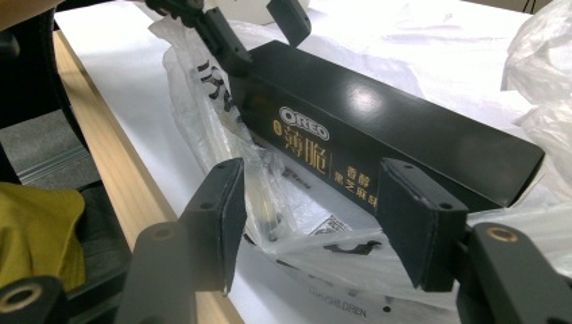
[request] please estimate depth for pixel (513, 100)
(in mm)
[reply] 255
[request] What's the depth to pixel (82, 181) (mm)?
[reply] 1222
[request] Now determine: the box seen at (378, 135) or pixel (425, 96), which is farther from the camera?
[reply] pixel (425, 96)
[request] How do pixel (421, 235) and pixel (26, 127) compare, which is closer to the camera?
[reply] pixel (421, 235)
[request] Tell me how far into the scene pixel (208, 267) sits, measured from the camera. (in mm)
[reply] 70
